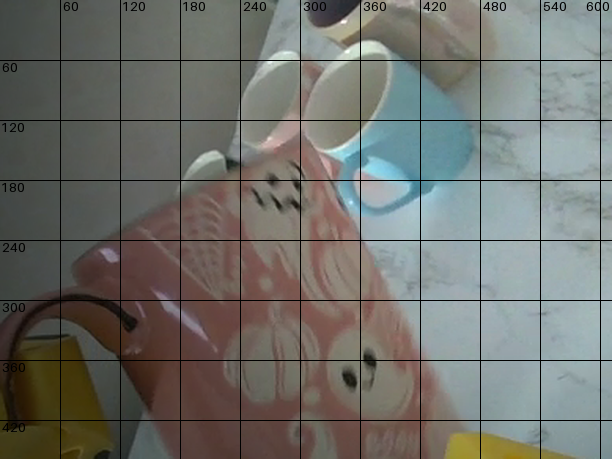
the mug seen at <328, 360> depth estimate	15.6cm
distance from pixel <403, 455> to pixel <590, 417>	22.8cm
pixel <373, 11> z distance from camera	43.1cm
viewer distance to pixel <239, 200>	15.7cm
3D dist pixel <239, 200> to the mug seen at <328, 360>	4.6cm
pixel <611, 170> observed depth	38.1cm
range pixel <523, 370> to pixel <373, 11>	25.3cm
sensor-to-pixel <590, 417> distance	34.2cm
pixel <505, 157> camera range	44.2cm
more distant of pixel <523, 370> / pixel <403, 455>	Pixel <523, 370>
